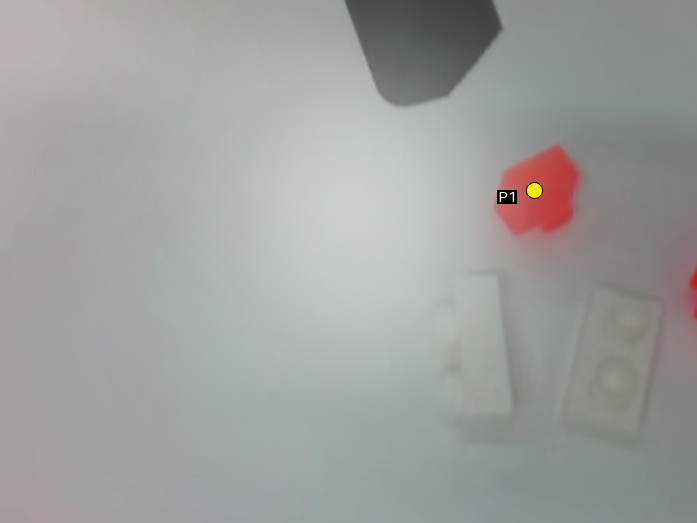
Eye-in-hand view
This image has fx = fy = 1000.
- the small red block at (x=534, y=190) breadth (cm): 2
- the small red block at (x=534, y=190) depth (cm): 22
